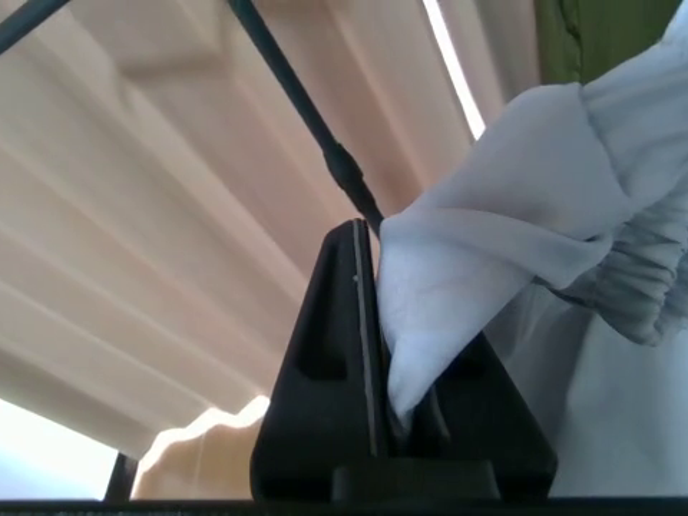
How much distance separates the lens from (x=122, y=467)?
155.8 centimetres

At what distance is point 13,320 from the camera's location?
108.8 centimetres

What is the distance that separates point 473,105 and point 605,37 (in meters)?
0.181

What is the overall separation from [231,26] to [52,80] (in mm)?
278

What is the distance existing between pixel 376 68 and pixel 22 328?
1033 millimetres

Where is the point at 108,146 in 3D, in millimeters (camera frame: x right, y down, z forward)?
(-382, -179, 749)

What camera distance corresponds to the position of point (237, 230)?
0.878 meters

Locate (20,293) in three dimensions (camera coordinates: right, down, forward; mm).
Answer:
(-717, 78, 1021)

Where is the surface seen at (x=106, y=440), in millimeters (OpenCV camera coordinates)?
(-803, 617, 1558)

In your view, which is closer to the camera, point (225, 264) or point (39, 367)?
point (225, 264)

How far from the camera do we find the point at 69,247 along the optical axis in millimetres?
915

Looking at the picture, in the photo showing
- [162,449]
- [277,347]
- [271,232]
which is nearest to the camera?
[271,232]

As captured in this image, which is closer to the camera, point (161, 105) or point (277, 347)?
point (161, 105)

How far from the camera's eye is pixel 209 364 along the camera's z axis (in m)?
1.281

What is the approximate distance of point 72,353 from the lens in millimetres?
1207

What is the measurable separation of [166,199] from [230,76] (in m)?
0.273

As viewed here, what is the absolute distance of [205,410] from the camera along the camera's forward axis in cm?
149.7

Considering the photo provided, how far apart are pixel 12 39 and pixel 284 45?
307 mm

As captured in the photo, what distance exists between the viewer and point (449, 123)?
0.709 meters

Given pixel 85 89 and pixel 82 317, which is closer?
pixel 85 89

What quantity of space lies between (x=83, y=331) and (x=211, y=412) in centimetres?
53.8

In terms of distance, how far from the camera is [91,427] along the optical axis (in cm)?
149.7

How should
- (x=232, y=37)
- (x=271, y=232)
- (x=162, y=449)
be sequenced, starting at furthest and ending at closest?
1. (x=162, y=449)
2. (x=271, y=232)
3. (x=232, y=37)
